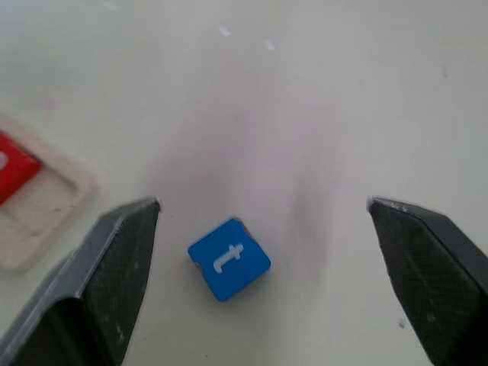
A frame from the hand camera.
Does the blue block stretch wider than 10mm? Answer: Yes.
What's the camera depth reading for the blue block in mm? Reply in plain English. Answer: Somewhere near 139mm.
